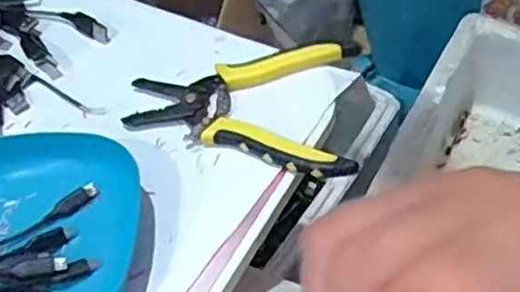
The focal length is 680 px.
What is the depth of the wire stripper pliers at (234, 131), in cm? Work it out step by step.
Edges: (122, 121), (353, 49)
True size parallel to the image plane ≈ 17.0 cm
Size in pixels = √((353 − 122)² + (121 − 49)²) = 242 px
Depth = focal length × true size / size in pixels = 680 × 17.0 / 242 = 47.8 cm
